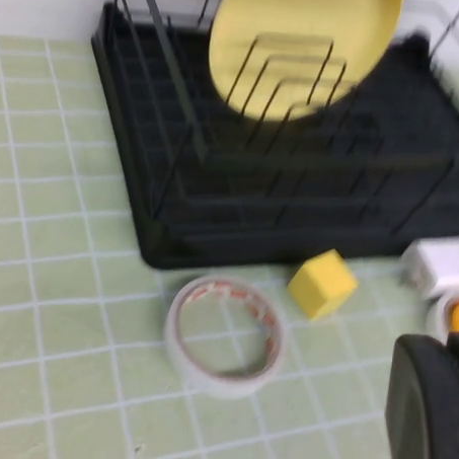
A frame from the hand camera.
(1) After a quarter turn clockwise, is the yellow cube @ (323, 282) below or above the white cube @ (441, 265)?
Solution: Above.
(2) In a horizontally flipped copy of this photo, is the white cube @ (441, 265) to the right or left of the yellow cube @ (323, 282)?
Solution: Left.
